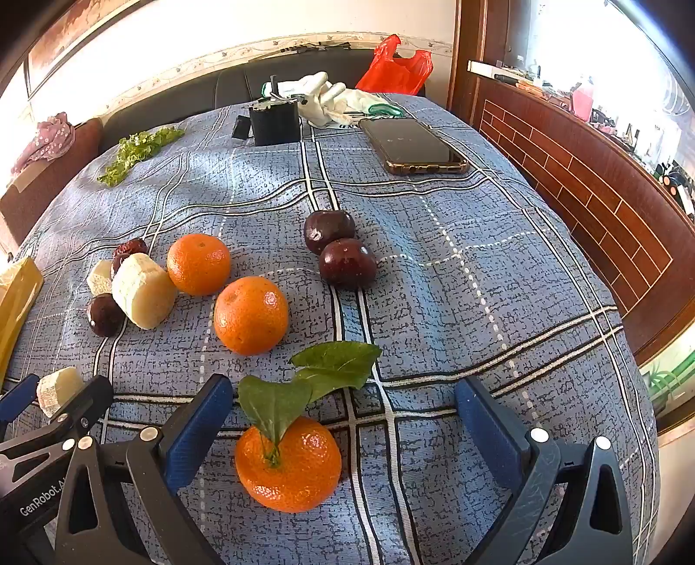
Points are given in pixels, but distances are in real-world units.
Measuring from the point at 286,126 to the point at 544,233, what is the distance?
27.1 centimetres

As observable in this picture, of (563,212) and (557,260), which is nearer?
(557,260)

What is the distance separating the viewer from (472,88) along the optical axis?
85.9 centimetres

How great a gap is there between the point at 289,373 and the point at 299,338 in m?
0.02

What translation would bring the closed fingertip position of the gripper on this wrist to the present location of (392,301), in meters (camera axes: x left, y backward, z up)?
(-0.022, 0.000, 0.036)

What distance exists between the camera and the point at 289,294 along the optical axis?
0.442 feet

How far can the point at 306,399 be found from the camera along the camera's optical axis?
8.1 centimetres

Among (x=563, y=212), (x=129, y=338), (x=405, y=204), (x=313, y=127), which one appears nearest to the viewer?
(x=129, y=338)

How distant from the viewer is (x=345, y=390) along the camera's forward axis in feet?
0.32

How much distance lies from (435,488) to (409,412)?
3.3cm

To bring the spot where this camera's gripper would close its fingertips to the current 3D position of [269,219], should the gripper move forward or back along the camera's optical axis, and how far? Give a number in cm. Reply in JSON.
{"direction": "forward", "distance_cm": 4.8}

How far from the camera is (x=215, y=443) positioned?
0.09 meters

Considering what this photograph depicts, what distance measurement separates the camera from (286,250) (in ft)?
0.51

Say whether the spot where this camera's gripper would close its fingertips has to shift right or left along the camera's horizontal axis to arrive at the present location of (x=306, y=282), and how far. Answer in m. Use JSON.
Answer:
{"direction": "left", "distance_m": 0.021}

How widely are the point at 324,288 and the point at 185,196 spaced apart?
0.564ft

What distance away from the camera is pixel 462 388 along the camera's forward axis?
9.2 cm

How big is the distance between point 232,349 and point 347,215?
0.310 feet

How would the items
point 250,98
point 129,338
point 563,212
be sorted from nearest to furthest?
point 129,338
point 563,212
point 250,98

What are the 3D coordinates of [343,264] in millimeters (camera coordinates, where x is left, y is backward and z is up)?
(0, -127, 17)

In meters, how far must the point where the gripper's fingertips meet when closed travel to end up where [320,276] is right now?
0.05

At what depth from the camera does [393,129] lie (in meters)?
0.25

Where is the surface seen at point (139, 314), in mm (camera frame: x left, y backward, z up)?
(109, -112, -8)

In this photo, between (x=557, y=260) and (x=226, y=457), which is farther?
(x=557, y=260)

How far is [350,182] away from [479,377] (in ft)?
0.54

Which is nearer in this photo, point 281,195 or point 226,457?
point 226,457

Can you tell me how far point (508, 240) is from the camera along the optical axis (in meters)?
0.14

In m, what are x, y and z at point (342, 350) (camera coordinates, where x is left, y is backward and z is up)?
(0.001, -0.096, -0.019)
